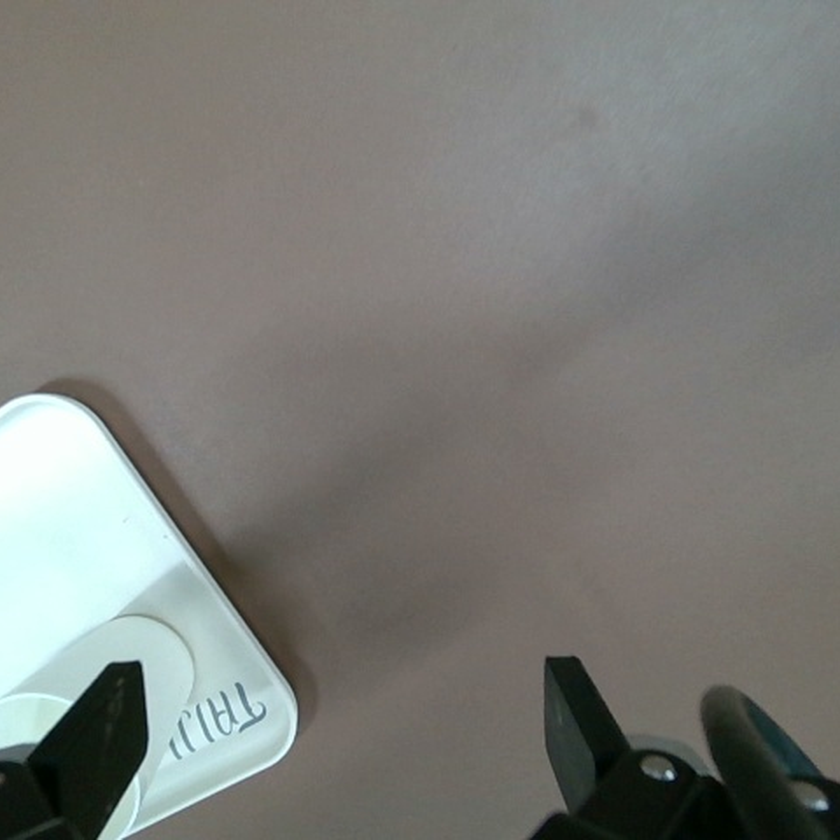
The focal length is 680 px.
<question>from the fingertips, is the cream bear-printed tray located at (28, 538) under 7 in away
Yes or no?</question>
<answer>no</answer>
